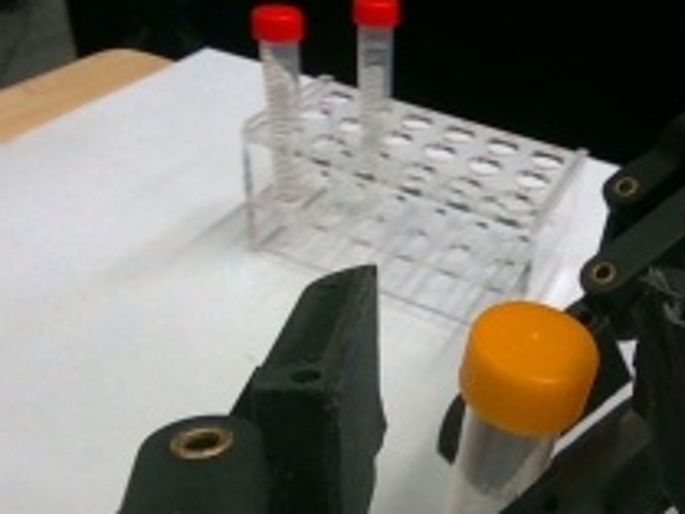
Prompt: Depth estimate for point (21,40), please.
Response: 220.0 centimetres.

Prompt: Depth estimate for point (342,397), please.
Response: 8.0 centimetres.

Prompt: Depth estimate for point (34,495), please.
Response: 27.2 centimetres.

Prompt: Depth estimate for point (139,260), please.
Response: 38.9 centimetres.

